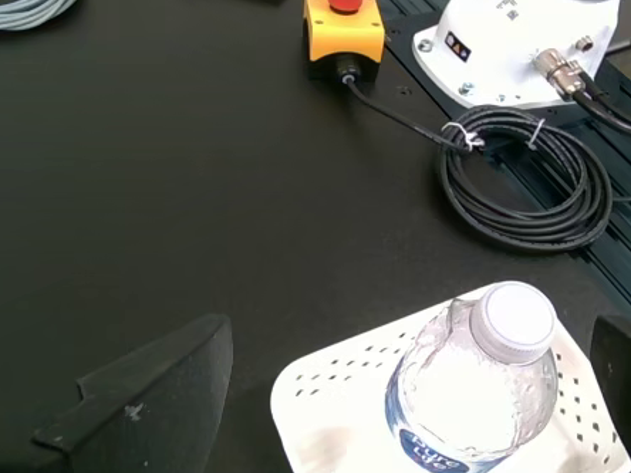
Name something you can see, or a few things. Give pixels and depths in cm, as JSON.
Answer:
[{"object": "bottle", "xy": [475, 384], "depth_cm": 20.2}]

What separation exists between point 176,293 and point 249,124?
0.188 m

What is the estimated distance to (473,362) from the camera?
199mm

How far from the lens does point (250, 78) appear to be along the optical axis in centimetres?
56.0

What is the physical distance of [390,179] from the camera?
49.2 cm

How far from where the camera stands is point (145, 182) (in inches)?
18.34

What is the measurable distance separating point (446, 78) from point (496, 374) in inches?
17.14

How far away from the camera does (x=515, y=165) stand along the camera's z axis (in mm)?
520

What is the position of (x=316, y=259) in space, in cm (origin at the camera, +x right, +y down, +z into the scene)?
(0.1, 1.8, 43.4)

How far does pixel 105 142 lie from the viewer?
489mm

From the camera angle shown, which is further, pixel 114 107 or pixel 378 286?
pixel 114 107

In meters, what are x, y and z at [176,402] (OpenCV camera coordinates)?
(-0.020, 0.024, 0.082)

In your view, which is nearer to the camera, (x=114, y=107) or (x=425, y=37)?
(x=114, y=107)

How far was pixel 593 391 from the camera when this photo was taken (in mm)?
327

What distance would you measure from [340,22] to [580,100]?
241 millimetres

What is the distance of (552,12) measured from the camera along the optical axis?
1.699ft

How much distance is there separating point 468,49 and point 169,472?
21.51 inches
